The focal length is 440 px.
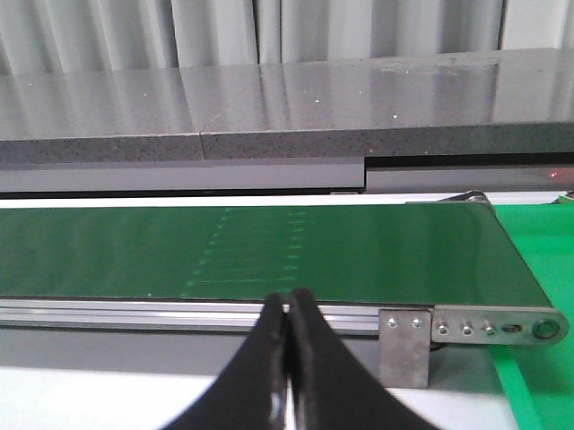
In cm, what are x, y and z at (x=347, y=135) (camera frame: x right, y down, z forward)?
(8.2, -9.0, 57.4)

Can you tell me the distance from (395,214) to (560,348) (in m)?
0.16

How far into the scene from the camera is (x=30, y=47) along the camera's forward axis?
1326mm

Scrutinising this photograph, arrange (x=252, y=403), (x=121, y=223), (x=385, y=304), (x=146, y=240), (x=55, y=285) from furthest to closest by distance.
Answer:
(x=121, y=223), (x=146, y=240), (x=55, y=285), (x=385, y=304), (x=252, y=403)

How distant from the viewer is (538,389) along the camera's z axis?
12.09 inches

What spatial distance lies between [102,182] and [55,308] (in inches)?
14.19

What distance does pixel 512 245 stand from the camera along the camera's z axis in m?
0.35

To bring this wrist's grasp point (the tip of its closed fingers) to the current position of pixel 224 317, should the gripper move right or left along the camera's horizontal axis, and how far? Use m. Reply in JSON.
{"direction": "left", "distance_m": 0.045}

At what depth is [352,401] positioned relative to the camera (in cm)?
6.7

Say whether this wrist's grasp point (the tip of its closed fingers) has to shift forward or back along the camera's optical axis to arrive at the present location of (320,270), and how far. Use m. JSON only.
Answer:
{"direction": "forward", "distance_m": 0.220}

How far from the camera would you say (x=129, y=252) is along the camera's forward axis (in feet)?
1.25

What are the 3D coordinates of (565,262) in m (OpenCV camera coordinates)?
(0.275, 0.057, 0.435)

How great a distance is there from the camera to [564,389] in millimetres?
305

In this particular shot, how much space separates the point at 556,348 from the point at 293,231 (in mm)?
223

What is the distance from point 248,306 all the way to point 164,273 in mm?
80

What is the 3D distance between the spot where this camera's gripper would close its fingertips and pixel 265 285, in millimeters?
212

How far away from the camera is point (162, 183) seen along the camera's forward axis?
0.65m

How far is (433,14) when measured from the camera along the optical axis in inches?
43.56

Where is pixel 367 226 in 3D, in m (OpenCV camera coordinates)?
(0.073, 0.019, 0.390)

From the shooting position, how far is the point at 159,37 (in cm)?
121.7

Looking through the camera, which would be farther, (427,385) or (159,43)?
(159,43)

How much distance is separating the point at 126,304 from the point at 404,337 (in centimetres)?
19.8

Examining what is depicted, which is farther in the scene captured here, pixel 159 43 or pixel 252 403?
pixel 159 43

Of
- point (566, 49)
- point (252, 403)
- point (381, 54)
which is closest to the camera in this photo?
point (252, 403)

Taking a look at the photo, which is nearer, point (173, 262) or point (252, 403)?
point (252, 403)

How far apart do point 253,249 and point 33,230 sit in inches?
8.84

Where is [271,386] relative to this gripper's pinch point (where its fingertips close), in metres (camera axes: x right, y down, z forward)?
(-0.005, -0.002, -0.044)
